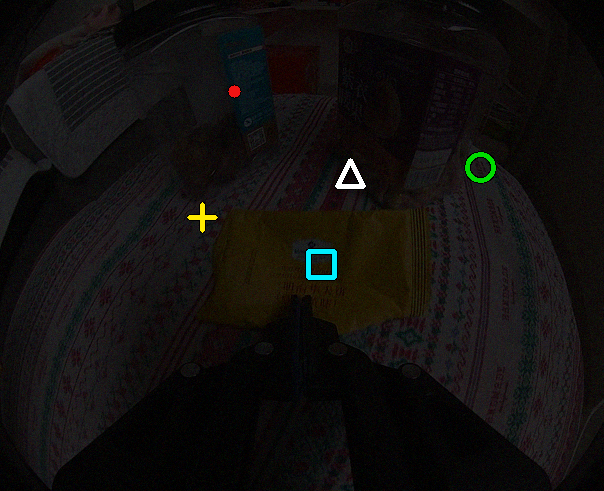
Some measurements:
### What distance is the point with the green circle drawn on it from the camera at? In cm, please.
18.2

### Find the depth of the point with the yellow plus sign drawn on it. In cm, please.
15.9

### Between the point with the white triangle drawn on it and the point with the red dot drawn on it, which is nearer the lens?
point with the red dot drawn on it

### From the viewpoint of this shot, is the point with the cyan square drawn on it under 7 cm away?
no

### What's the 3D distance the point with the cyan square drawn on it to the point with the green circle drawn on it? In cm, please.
20.9

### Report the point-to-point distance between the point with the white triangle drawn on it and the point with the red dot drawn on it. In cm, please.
11.0

